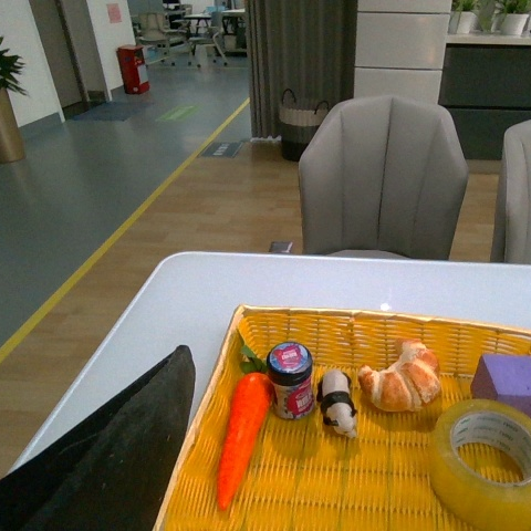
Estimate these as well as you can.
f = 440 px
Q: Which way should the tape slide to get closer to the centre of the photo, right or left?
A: left
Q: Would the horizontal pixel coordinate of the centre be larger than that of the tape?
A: no
